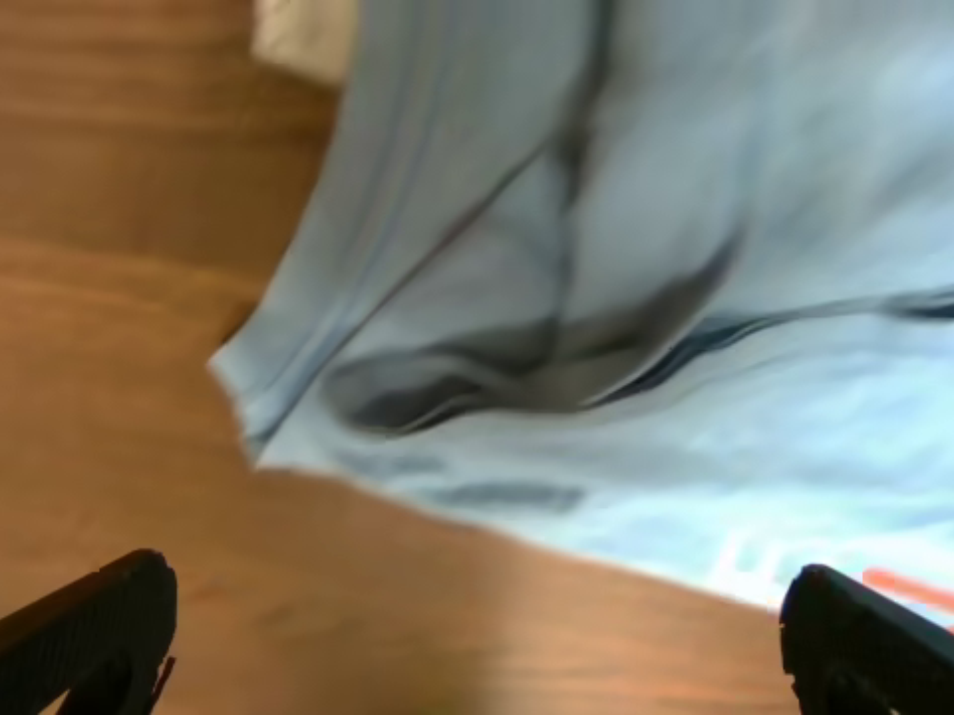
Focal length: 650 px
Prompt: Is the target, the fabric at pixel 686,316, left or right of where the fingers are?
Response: right

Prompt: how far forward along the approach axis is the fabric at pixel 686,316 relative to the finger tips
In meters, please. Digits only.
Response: 0.083

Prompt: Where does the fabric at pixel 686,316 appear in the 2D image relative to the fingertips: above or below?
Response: above

